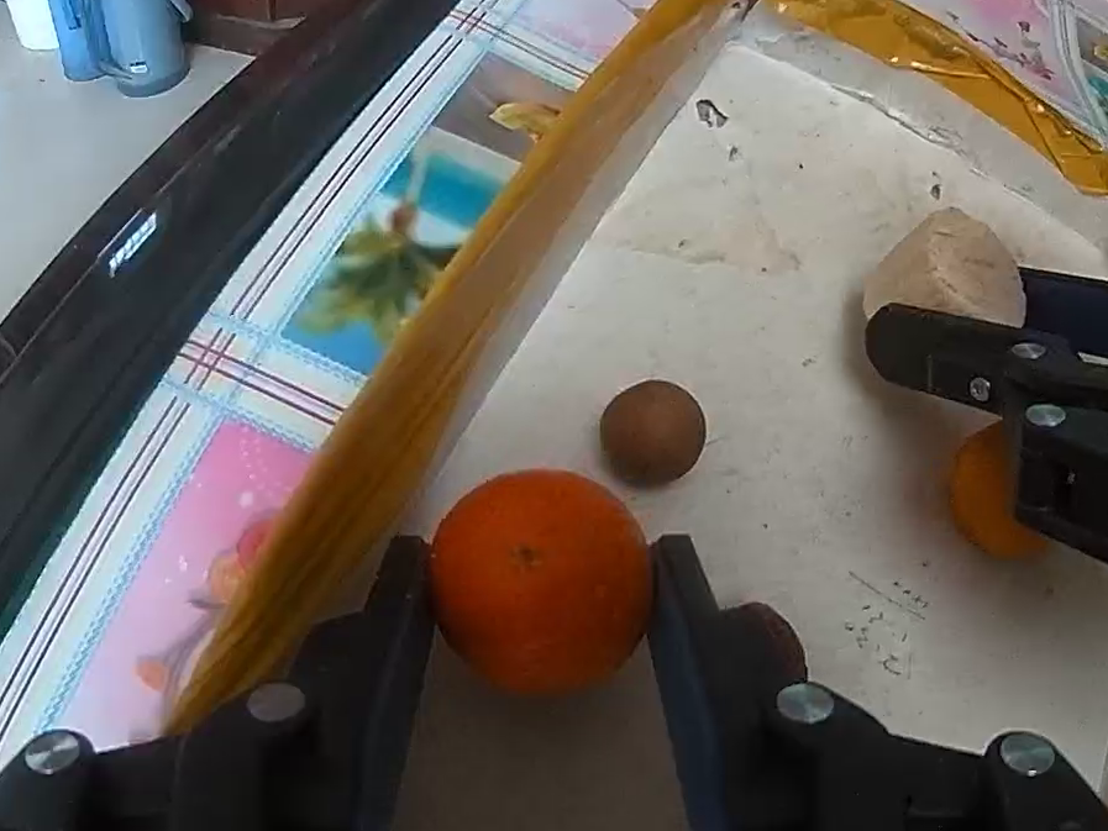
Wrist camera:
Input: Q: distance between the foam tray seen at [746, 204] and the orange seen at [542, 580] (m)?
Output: My estimate is 0.145 m.
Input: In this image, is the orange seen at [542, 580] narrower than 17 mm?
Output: Nope.
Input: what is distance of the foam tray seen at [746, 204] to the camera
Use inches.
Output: Close to 8.2 in.
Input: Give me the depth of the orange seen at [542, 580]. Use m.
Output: I'd estimate 0.099 m.
